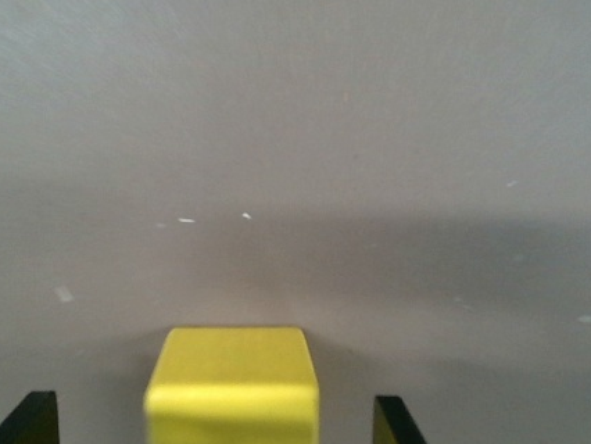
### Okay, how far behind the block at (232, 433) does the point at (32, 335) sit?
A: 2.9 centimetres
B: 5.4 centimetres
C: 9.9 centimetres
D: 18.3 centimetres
B

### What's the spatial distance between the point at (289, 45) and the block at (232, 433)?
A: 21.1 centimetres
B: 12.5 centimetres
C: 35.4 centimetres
B

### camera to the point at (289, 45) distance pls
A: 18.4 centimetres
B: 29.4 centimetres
A

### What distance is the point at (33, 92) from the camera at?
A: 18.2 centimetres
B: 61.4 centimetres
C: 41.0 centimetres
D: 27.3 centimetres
A

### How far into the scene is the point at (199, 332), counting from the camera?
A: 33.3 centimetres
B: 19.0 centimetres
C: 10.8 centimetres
B

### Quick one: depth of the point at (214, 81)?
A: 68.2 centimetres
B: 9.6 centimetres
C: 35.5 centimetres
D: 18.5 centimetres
D

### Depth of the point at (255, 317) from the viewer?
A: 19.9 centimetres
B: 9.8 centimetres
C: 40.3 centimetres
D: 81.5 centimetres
A

